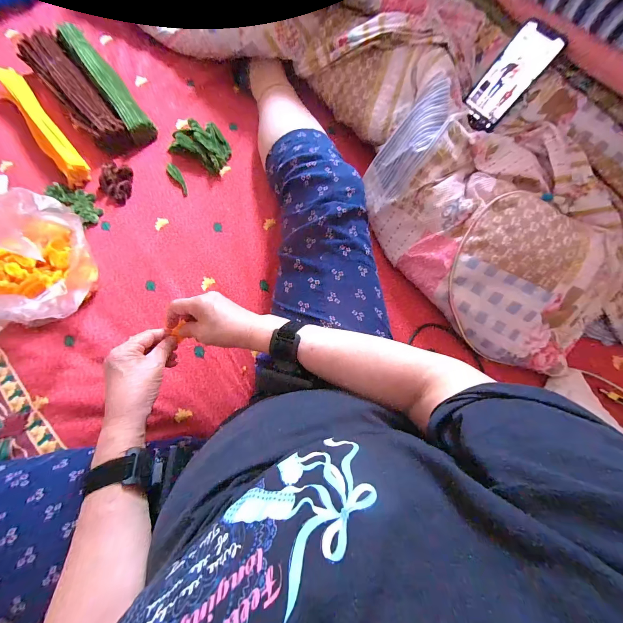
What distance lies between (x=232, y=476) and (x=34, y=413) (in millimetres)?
430

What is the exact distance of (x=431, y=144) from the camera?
42.3 centimetres

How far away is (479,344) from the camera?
0.457 metres

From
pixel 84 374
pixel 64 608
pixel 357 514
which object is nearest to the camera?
pixel 357 514

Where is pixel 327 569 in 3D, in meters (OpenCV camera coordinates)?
(0.008, 0.133, 0.147)

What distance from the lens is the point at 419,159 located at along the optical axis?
17.08 inches

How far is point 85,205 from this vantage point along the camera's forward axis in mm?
529

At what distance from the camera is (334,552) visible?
15.2 centimetres

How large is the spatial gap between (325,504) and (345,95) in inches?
24.65

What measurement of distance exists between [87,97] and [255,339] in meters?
0.617

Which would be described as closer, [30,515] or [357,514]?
[357,514]

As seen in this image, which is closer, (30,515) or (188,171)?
(30,515)

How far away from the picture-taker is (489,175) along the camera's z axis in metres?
0.446

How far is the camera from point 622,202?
420 millimetres

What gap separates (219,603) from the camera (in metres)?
0.152

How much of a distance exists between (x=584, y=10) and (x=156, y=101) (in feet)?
2.383

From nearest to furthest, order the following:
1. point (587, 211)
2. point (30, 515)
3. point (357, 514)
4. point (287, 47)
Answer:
point (357, 514) → point (30, 515) → point (587, 211) → point (287, 47)

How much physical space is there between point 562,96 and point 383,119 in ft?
0.869

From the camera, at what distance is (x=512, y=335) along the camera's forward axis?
0.432 m

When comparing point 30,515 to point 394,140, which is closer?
point 30,515

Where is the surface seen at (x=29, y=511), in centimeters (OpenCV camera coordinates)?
(-35.9, 25.5, 36.4)

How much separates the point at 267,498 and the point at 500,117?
0.645 meters

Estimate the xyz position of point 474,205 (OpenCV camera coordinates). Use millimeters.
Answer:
(244, -158, 427)
